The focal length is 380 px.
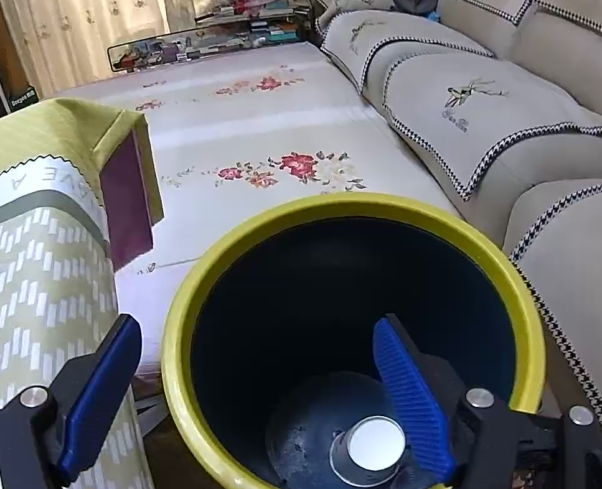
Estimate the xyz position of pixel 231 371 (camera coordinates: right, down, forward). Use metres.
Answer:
(-0.055, 0.104, 0.296)

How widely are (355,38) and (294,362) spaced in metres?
1.437

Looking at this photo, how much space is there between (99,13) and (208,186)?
2062 millimetres

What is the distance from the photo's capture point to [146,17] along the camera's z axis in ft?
7.325

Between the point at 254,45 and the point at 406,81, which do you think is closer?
the point at 406,81

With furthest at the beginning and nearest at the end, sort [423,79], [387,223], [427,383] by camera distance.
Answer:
[423,79] → [387,223] → [427,383]

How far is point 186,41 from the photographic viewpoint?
2.092 meters

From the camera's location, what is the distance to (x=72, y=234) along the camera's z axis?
23.4 cm

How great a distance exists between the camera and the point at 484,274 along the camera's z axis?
25.2 centimetres

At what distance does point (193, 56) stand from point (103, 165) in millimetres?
2068

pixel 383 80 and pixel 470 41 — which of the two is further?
pixel 470 41

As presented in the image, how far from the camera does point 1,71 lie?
1.819 metres

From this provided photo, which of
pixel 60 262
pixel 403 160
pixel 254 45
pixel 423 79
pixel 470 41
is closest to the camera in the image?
pixel 60 262

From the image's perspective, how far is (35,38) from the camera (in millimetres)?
1973

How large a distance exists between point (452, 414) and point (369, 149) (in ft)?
4.031

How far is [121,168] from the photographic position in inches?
18.28

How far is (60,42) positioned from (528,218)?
2.940 metres

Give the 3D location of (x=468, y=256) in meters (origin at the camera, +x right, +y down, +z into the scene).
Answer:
(0.124, 0.010, 0.264)

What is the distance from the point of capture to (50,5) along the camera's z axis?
1856 mm

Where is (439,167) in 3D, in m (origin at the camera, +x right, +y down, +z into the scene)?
(0.383, -0.204, 0.985)

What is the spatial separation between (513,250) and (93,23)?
283.2cm

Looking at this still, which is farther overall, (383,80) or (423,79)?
(383,80)

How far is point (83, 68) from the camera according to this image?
227.4 cm
